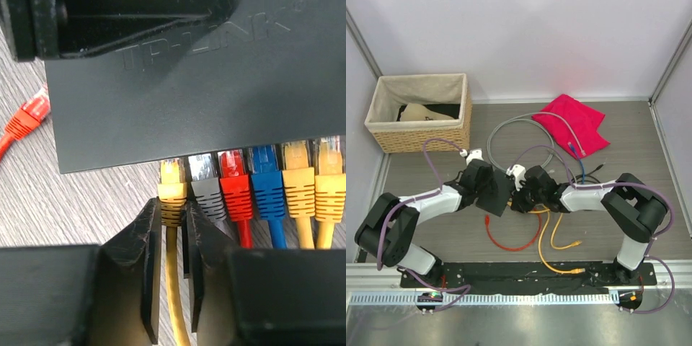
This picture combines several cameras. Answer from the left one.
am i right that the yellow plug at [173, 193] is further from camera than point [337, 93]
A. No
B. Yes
B.
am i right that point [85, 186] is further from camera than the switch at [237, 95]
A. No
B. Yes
B.
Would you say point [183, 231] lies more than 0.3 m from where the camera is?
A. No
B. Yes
A.
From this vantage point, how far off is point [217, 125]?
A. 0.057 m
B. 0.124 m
B.
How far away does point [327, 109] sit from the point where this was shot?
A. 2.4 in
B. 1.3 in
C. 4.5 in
C.
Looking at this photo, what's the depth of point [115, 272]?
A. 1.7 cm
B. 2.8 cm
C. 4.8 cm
C.
